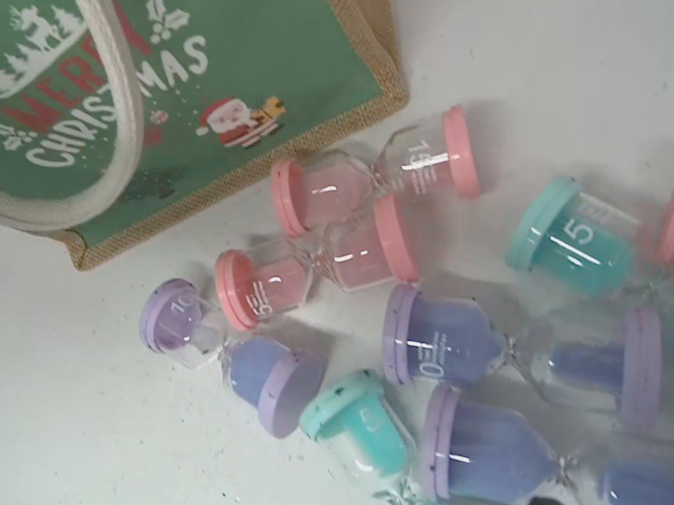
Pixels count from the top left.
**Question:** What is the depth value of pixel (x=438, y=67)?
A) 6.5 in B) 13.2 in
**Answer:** B

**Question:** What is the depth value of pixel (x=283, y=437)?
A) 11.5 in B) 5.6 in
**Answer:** A

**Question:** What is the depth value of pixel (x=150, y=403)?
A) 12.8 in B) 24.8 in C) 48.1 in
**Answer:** A

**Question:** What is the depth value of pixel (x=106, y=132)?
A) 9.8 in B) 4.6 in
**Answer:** A

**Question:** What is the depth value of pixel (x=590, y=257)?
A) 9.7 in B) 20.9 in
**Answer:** A

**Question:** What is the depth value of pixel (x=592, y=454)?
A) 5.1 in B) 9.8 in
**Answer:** B

